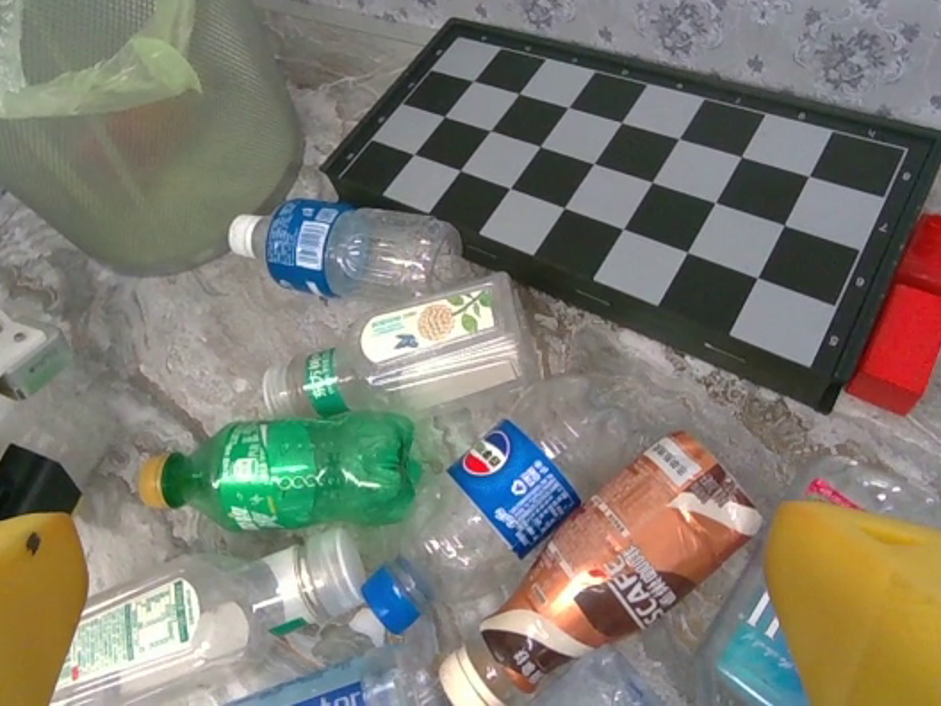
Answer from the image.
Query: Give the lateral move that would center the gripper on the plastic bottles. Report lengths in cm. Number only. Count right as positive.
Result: -5.8
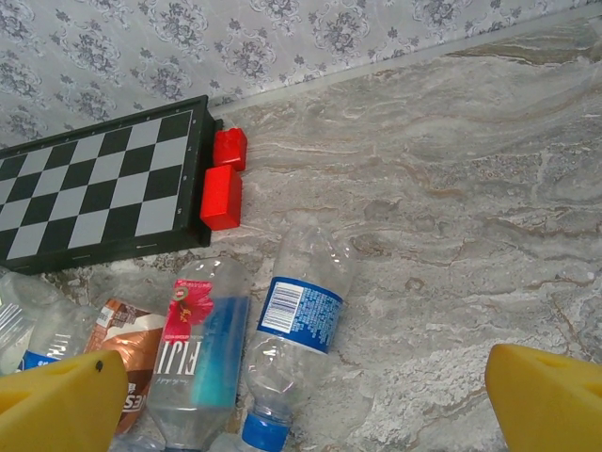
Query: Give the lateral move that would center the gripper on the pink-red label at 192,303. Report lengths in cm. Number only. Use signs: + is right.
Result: -8.5
